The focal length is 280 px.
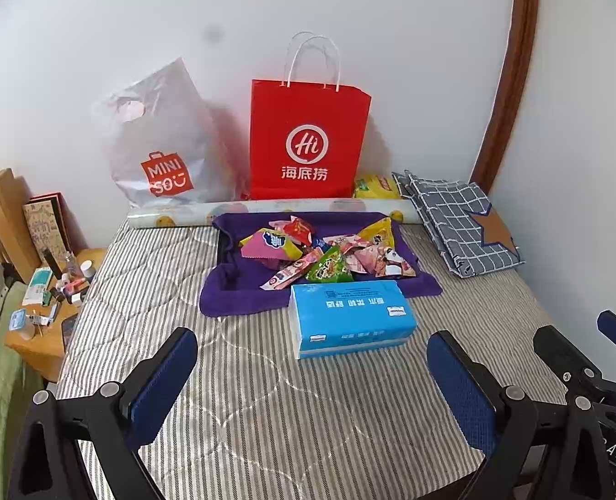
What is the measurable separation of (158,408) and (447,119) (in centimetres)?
83.2

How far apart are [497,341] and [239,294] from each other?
0.429 m

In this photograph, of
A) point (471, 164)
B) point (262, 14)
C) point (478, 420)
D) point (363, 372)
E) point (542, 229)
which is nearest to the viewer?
point (478, 420)

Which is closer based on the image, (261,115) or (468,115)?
(261,115)

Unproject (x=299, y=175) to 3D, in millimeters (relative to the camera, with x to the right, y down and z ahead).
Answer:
(-18, -158, 581)

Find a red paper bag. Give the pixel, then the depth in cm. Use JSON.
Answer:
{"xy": [307, 142], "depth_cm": 53.5}

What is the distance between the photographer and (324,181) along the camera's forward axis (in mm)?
595

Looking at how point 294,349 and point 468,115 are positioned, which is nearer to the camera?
point 294,349

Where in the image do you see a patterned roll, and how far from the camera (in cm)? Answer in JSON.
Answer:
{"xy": [179, 215], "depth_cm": 51.1}

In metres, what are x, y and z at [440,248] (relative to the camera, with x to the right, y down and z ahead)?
(0.275, -0.003, 0.543)

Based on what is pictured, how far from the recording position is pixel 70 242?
66.9 cm

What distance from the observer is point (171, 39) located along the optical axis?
420mm

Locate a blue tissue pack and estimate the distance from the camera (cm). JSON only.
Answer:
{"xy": [348, 318], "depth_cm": 33.5}

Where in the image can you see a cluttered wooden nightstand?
(46, 306)

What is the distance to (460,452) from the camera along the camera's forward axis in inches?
9.67

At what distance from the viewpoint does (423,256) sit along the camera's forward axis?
551mm

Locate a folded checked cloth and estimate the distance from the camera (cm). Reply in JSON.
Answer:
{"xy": [458, 224], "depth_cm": 59.8}

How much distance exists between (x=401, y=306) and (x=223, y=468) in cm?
29.9

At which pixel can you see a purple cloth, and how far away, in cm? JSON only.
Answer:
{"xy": [234, 293], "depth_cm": 37.4}

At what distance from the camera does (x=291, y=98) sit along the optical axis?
471 millimetres

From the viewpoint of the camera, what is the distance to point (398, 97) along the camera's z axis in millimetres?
598

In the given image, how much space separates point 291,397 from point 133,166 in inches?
19.42

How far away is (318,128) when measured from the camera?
1.700 feet
